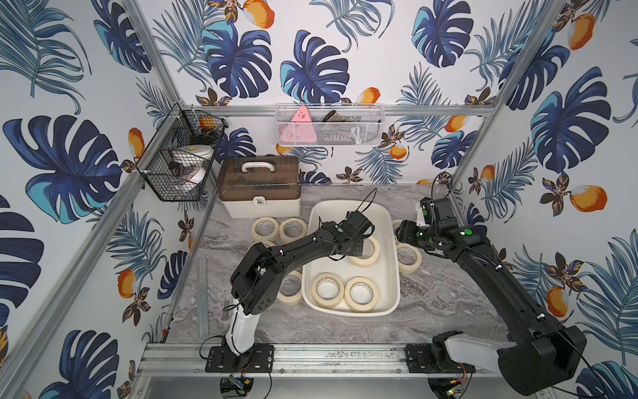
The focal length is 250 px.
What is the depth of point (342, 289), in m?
0.863
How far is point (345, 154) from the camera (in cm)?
113.2
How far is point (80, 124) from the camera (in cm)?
56.8
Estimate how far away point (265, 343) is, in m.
0.790
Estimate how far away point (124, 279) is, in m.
0.695
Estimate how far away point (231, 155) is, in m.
1.136
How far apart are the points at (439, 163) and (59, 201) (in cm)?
130.1
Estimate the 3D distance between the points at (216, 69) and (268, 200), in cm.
48.8
